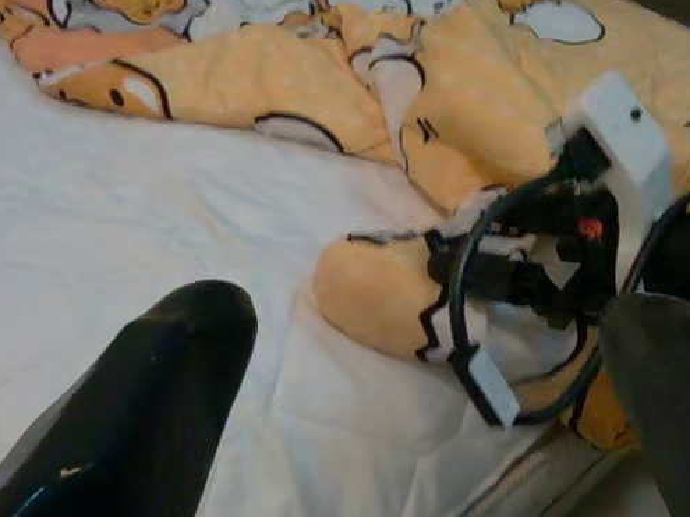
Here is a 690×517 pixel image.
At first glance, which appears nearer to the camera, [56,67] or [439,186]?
[439,186]

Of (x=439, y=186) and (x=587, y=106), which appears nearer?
(x=587, y=106)

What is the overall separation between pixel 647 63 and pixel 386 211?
17.18 inches

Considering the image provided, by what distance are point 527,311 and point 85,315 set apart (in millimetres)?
255

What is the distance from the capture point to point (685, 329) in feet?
0.264

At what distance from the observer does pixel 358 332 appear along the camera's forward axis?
324 millimetres

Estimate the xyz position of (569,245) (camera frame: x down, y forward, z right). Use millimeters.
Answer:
(-6, 266, 107)

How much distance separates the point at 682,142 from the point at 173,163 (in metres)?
0.401

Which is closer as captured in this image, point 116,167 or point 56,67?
point 116,167

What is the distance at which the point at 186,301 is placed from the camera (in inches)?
3.39

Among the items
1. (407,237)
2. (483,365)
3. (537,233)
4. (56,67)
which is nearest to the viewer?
(483,365)

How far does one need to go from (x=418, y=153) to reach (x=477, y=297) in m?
0.170

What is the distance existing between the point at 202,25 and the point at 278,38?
11.4 centimetres

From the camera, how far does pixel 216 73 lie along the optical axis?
50.7cm

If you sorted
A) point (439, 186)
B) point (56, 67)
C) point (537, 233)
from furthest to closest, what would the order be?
point (56, 67) > point (439, 186) > point (537, 233)

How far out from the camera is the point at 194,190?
1.397ft

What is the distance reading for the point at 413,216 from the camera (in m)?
0.433

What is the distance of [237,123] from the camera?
48.5 centimetres

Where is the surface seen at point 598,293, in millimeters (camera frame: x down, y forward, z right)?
(17, 267, 122)

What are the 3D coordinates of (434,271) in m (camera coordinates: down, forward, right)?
(0.007, 0.305, 0.048)

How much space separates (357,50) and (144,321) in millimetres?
486

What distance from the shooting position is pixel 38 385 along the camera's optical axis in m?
0.306

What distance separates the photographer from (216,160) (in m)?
0.453
